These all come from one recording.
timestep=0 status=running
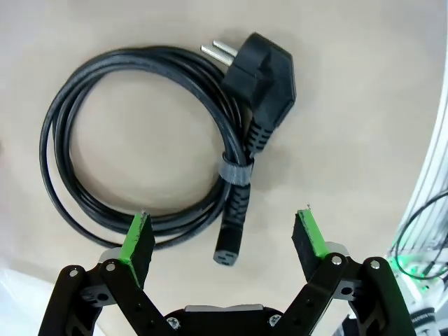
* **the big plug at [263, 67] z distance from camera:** 5 in
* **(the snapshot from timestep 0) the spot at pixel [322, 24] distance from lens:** 5 in
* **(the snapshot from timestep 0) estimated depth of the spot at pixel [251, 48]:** 4 in
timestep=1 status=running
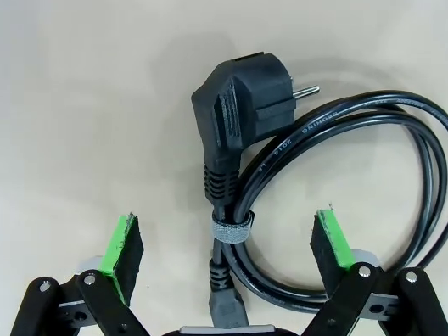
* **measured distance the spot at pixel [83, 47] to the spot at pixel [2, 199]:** 4 in
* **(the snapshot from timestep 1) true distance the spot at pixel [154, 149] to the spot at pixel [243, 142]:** 2 in
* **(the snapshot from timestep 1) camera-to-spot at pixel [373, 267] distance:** 4 in
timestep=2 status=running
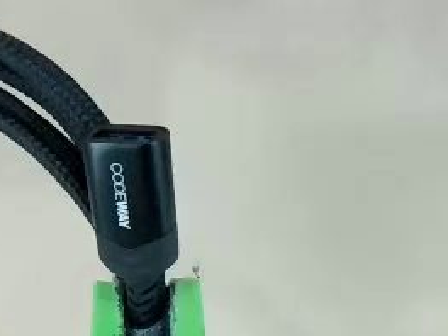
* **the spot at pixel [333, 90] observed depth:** 13 in
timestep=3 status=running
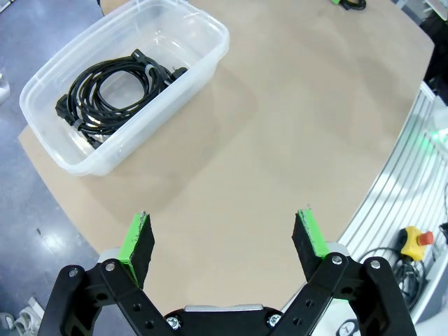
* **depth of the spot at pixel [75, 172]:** 12 in
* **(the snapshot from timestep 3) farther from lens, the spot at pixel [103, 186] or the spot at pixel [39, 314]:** the spot at pixel [39, 314]
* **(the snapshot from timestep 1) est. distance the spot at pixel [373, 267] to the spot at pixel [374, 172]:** 3 in
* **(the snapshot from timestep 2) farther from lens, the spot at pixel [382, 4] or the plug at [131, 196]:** the spot at pixel [382, 4]
